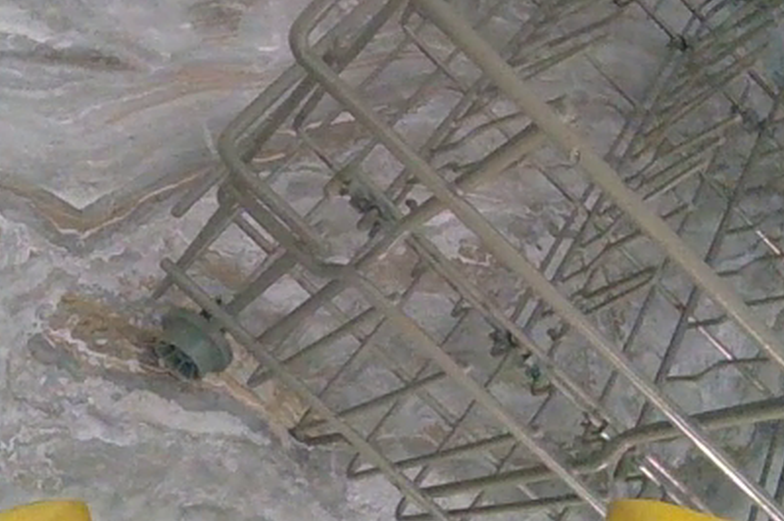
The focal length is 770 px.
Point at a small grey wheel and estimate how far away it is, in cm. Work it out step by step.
Pixel: (195, 351)
Opposite edges: (163, 318), (215, 371)
Span in pixels = √((215 − 163)² + (371 − 318)²) = 74 px
Actual span ≈ 3.2 cm
Depth = focal length × actual span ÷ span in pixels = 770 × 3.2 ÷ 74 = 33.3 cm
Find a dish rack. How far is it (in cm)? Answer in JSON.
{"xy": [573, 234], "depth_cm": 49.6}
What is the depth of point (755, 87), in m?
0.656
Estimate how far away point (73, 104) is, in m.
0.381
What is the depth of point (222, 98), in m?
0.420
